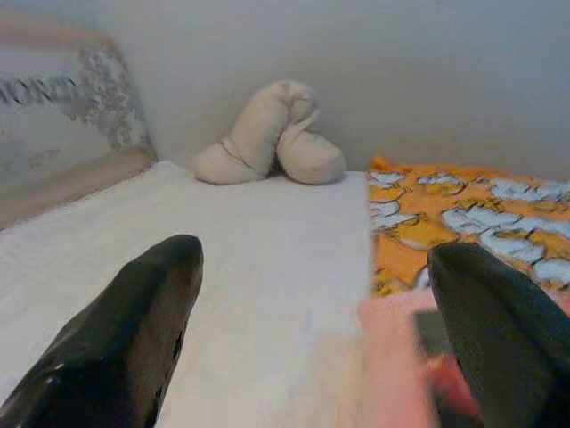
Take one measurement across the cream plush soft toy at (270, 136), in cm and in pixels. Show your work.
Real size ≈ 24.4 cm
Edge pixels: (270, 85), (270, 168)
Size in the image = 168 - 85 = 83 px
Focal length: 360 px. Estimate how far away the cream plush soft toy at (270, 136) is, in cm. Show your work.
Depth = focal length × real size / size in the image = 360 × 24.4 / 83 = 105.8 cm
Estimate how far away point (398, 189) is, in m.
0.95
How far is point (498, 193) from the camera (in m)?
0.90
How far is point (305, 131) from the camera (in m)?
1.04
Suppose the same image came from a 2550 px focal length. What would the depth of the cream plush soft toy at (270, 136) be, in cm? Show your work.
Depth = focal length × real size / size in the image = 2550 × 24.4 / 83 = 749.6 cm
